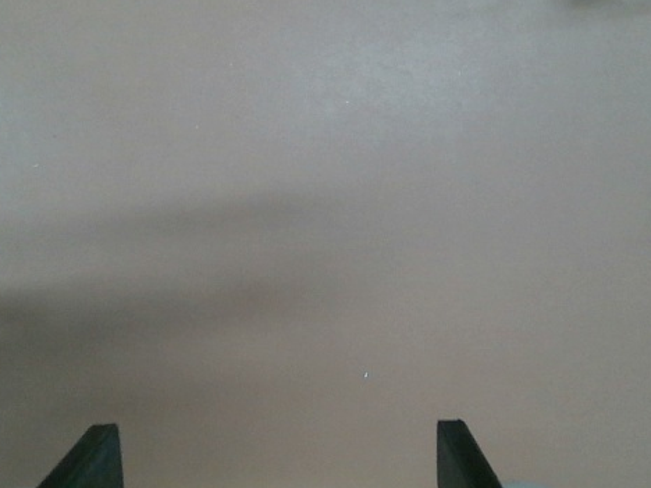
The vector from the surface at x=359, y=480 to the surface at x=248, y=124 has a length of 44.6 cm.
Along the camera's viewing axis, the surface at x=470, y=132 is 57.2 cm out.
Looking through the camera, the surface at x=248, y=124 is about 56.7 cm away.
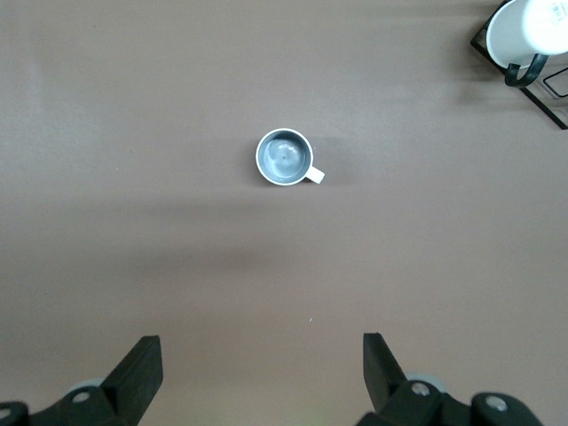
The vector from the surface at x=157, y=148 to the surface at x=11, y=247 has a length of 32.7 cm.
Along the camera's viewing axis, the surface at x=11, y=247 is 61.4 cm out.
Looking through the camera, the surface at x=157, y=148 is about 58.4 cm away.
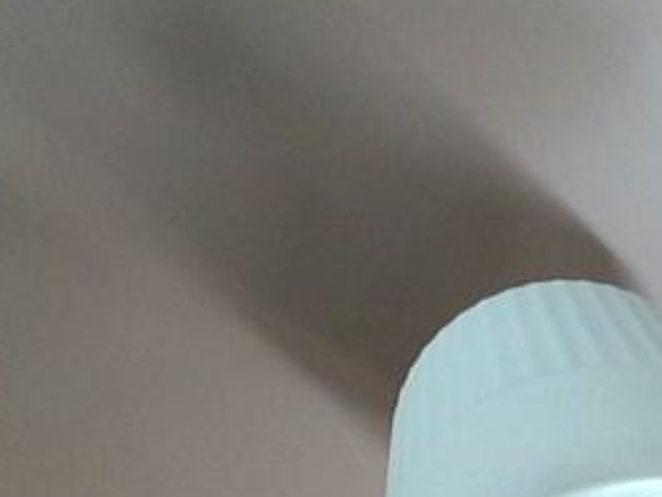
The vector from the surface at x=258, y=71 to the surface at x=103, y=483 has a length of 12.7 cm.
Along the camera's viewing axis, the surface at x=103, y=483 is 28.5 cm out.
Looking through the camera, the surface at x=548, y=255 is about 24.5 cm away.
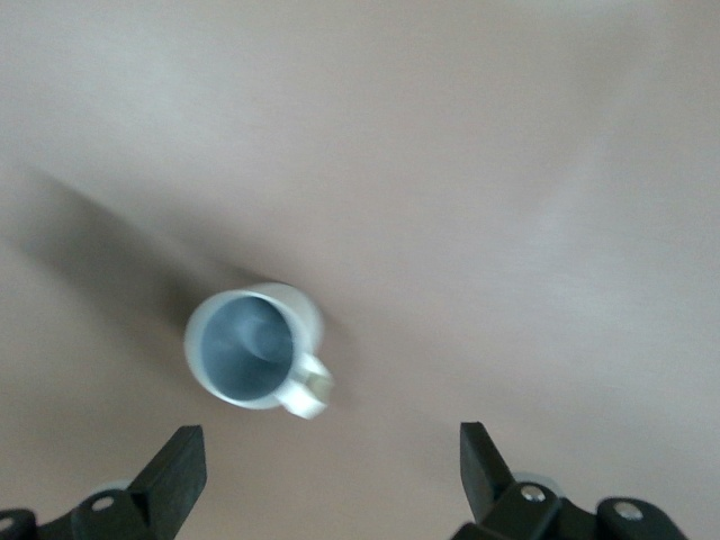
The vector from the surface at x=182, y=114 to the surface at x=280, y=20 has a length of 11.7 cm.
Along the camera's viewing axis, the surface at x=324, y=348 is 39.3 cm out.
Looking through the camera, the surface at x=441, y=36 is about 36.6 cm away.
